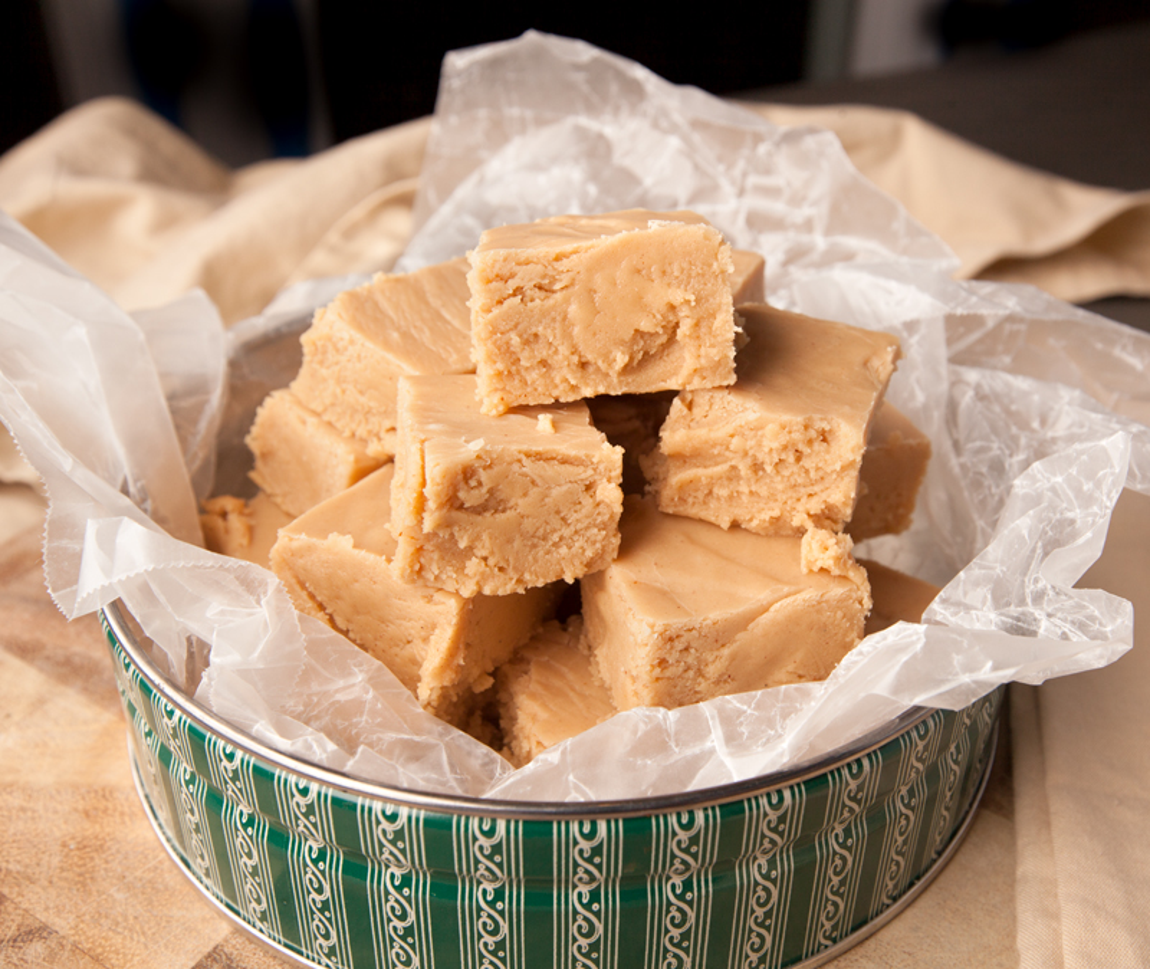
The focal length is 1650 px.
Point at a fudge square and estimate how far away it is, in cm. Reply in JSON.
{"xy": [719, 608], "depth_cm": 30.7}
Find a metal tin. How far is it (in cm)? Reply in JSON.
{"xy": [554, 857], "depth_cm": 27.6}
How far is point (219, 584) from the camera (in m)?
0.311
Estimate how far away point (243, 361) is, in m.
0.407
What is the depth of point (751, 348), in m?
0.340
